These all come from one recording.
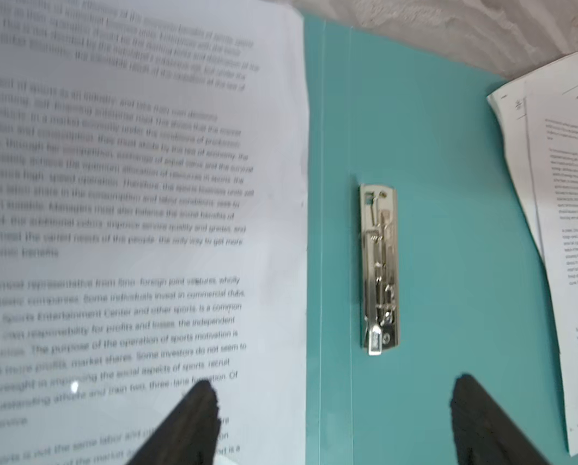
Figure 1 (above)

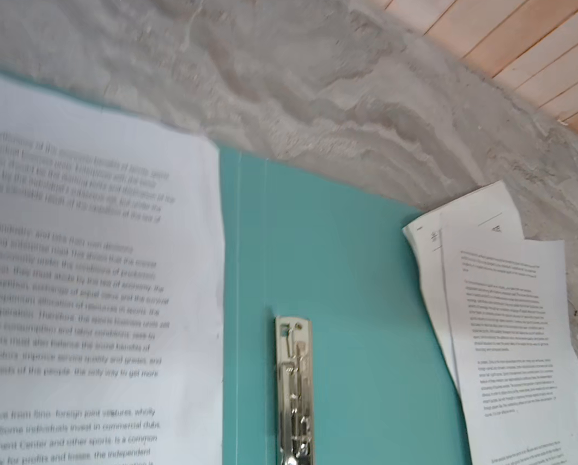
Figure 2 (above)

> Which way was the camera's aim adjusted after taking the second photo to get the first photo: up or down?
down
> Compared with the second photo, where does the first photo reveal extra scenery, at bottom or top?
bottom
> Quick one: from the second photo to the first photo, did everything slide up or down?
up
